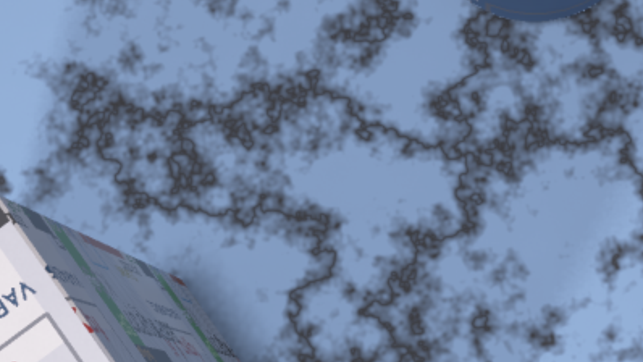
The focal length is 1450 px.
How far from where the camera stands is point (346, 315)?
48.3cm

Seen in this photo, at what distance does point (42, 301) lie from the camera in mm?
311

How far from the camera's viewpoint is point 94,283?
0.347 m

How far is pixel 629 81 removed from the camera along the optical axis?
484 mm

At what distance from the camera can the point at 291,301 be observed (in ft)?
1.595

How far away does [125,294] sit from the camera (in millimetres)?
374

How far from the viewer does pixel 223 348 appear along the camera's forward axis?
46.9 cm

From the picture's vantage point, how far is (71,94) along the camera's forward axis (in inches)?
20.00
